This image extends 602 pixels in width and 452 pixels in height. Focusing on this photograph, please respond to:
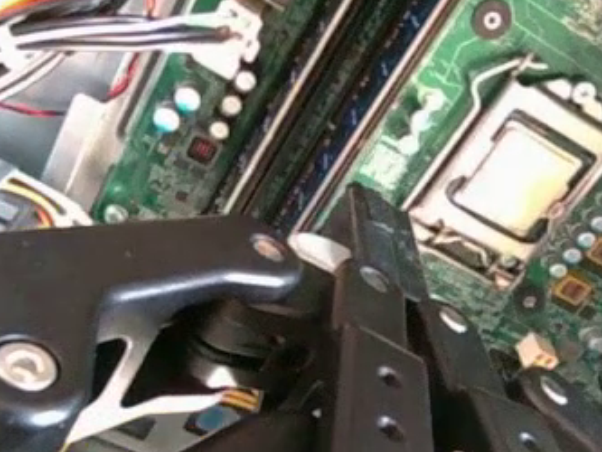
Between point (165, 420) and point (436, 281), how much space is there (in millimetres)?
138

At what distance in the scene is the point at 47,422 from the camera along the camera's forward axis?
6.9 cm

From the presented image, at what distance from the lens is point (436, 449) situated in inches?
4.04

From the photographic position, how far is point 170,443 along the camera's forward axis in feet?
1.048

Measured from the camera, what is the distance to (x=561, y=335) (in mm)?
276

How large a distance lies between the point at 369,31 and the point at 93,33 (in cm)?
8.5

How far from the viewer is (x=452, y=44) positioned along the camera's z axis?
0.740ft

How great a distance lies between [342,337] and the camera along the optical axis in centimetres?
9.7

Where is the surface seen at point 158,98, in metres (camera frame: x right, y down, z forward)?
(-0.046, -0.041, 0.235)

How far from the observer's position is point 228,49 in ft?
0.660

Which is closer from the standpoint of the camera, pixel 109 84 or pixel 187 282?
pixel 187 282

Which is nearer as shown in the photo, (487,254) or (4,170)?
(4,170)

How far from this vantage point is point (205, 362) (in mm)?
113

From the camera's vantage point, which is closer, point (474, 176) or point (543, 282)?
point (474, 176)

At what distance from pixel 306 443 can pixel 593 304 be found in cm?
21.7

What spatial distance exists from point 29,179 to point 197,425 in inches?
5.41

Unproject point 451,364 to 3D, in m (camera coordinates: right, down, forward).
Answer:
(0.024, 0.022, 0.113)

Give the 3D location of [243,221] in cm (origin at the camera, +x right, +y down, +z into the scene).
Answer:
(-1.0, -0.1, 11.9)

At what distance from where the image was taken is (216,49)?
19.8cm

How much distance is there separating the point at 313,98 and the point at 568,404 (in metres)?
0.134

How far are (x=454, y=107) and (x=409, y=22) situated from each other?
42mm

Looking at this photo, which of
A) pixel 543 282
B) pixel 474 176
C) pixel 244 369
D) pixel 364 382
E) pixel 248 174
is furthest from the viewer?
pixel 543 282

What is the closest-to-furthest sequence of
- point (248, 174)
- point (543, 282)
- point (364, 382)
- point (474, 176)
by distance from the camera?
point (364, 382), point (248, 174), point (474, 176), point (543, 282)
